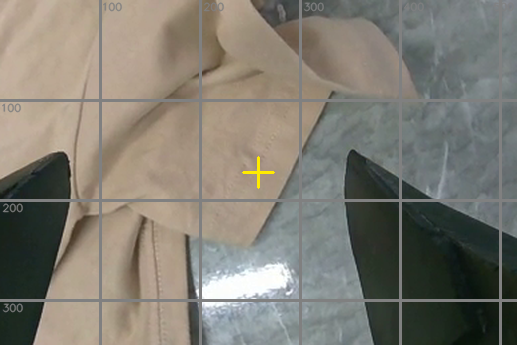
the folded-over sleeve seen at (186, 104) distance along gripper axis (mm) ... 93
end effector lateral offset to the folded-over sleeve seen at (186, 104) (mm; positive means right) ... -15
